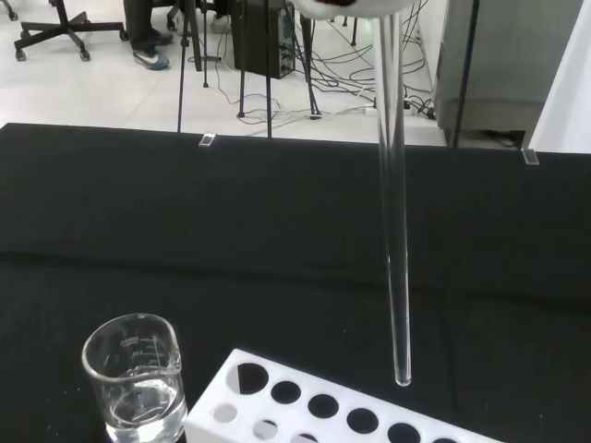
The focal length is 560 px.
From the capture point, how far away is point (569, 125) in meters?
1.52

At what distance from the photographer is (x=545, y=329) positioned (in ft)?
1.86

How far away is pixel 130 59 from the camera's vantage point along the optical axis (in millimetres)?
3074

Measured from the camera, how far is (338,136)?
2.44m

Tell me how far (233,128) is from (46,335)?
196.0cm

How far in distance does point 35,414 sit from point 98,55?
9.787 ft

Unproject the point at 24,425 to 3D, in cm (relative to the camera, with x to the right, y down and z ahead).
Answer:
(-23.0, 17.1, 47.9)

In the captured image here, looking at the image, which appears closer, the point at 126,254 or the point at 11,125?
the point at 126,254

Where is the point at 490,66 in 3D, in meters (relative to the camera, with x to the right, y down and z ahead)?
(0.717, -0.581, 2.119)

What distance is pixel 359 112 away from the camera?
8.619 feet

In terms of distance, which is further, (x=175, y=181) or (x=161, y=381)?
(x=175, y=181)

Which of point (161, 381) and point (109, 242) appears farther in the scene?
point (109, 242)

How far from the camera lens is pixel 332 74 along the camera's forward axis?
299.4 cm

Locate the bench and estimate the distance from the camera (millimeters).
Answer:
(212,208), 737 millimeters

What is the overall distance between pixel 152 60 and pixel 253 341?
2.69m

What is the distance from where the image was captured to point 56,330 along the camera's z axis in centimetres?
56.5

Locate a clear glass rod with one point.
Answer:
[396, 232]

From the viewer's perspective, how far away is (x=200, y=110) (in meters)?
2.59

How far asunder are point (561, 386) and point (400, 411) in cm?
20.8

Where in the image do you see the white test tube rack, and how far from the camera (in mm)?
[314,410], 396 mm
